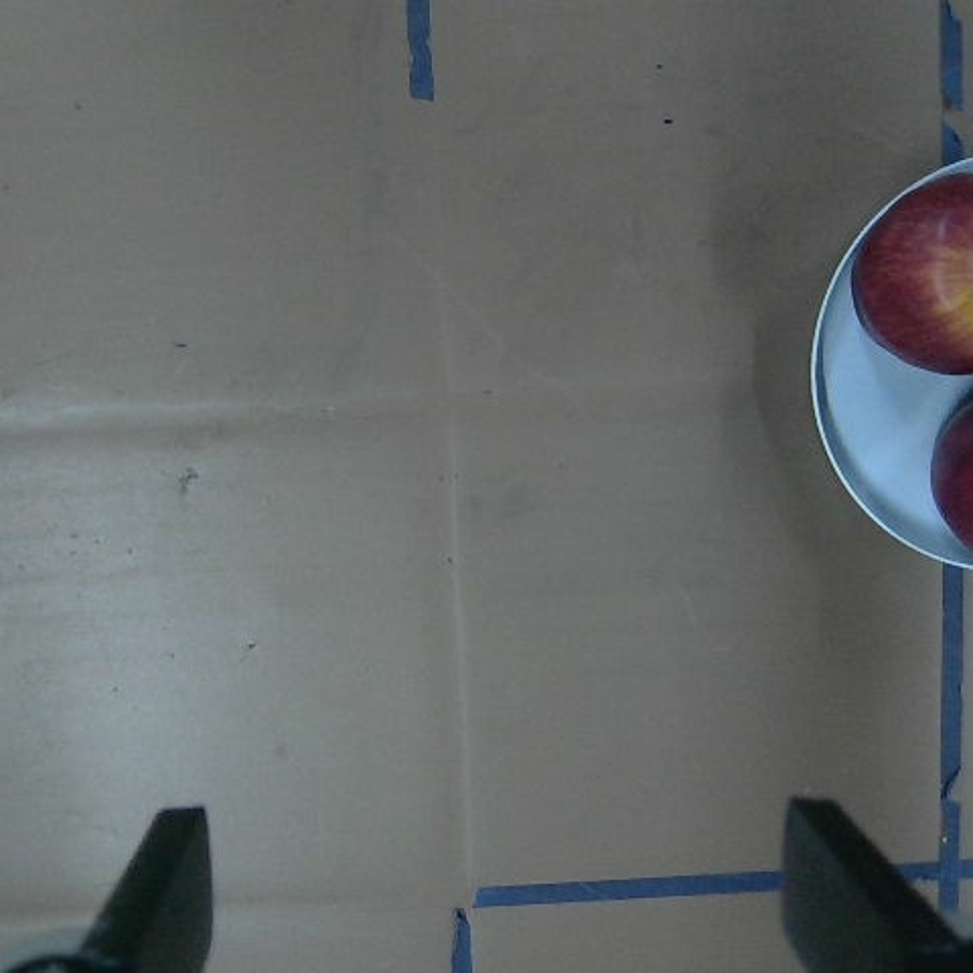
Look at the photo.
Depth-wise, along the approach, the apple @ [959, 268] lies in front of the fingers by 20 cm.
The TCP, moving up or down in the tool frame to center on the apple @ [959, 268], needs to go 12 cm up.
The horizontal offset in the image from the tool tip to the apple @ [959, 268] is 19 cm to the right.
